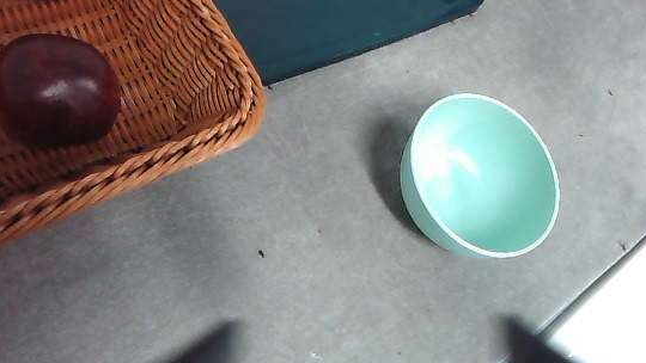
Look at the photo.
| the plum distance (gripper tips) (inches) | 8.9 |
